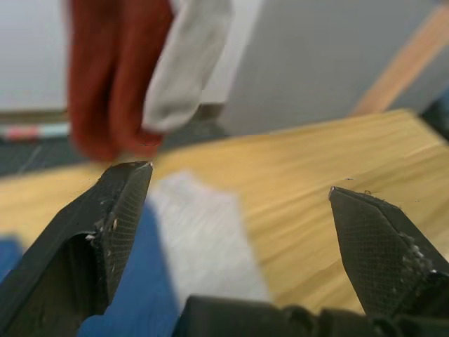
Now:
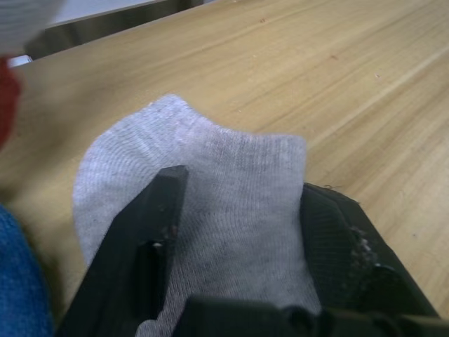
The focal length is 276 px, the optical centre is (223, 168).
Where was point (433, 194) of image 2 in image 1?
hidden
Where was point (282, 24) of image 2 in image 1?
[288, 148]
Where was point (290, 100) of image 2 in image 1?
[284, 187]
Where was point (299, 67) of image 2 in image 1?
[292, 172]
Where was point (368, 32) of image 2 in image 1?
[334, 161]
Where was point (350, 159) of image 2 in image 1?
[307, 220]
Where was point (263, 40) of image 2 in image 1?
[276, 154]
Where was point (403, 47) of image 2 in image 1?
[351, 173]
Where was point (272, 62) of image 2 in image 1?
[279, 167]
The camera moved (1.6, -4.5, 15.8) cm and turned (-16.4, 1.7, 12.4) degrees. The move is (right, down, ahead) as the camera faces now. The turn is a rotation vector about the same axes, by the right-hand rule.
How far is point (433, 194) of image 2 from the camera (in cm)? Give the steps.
Match in image 1: hidden, so can't triangulate
Depth ≈ 13.8 cm
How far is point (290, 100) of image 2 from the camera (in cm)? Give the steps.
Match in image 1: (284, 187)
Lens distortion: small
Corrected for the turn = (284, 187) rotated by (16.4, -1.7, -12.4) degrees = (271, 95)
Disparity in x = 271 - 290 = -19 px
Pixels from centre = 271 - 223 = 48 px
Depth = (focal length × move right - pixels from centre × move ahead) / disparity = (276 × 1.6 - 48 × 15.8) / (-19) = (441.6 - 758.4) / (-19) = -316.8 / (-19) = 16.7 cm
